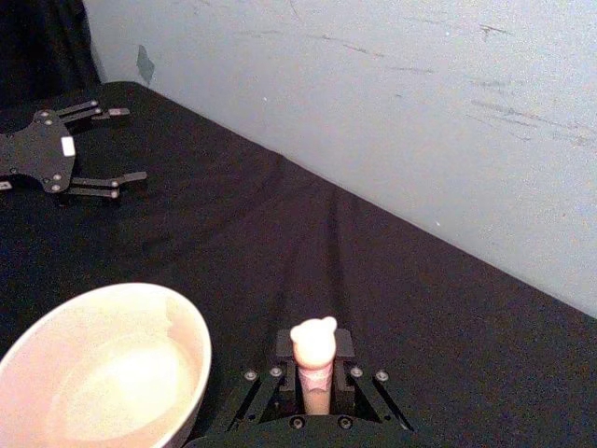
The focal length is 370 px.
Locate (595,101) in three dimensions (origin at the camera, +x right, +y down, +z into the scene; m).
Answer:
(0.231, -0.095, 0.281)

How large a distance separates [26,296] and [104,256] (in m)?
0.078

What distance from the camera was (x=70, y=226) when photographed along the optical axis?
0.428 metres

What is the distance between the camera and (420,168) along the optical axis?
415 mm

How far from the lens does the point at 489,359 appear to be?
1.035ft

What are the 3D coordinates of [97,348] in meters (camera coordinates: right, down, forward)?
(-0.156, 0.098, 0.285)

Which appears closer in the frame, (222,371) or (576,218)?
(222,371)

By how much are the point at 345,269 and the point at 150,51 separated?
1.878ft

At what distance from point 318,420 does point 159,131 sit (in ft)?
1.973

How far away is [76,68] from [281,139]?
591 millimetres

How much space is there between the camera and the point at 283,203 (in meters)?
0.471

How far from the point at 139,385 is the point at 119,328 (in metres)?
0.047

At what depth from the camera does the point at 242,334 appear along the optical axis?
1.080 feet

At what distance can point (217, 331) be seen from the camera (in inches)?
13.02

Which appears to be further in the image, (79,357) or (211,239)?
(211,239)

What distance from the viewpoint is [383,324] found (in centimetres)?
34.1

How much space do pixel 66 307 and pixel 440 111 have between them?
0.371 metres

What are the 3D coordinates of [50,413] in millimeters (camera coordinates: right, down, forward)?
(-169, 130, 250)

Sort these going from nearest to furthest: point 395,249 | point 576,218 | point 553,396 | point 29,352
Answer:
point 29,352, point 553,396, point 576,218, point 395,249

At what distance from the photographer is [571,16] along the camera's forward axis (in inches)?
10.54

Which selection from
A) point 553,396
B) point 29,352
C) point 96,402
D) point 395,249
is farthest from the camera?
point 395,249

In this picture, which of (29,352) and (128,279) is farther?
(128,279)

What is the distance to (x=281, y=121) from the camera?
21.01 inches
